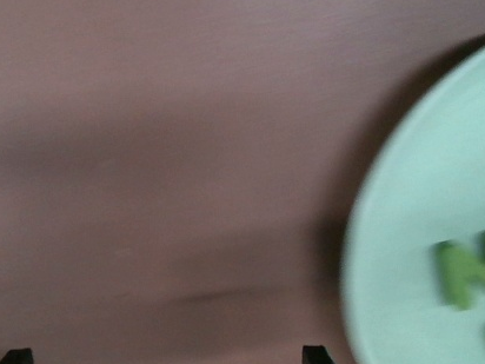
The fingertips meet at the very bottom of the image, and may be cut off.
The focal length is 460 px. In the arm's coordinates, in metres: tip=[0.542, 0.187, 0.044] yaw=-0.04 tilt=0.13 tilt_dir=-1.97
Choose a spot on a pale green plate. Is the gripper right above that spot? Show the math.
Pale green plate: at (476, 160)
Where the gripper would land: (178, 292)
Gap right in the image ≈ 0.128 m
Gap up in the image ≈ 0.062 m
Image right, in the arm's axes = (cos(yaw), sin(yaw)) = (cos(-0.04), sin(-0.04)) = (0.999, -0.040)
Image up, in the arm's axes = (-sin(yaw), cos(yaw)) = (0.040, 0.999)
Move = gap right × image right + gap up × image up = 0.128 × (0.999, -0.040) + 0.062 × (0.040, 0.999) = (0.130, 0.057) m
New position = tip + move = (0.542, 0.187) + (0.130, 0.057) = (0.672, 0.244) m
Length of the move = √(0.130² + 0.057²) = 0.142 m
Lined up (within 0.02 m)? 0.142 ≥ 0.02, so no
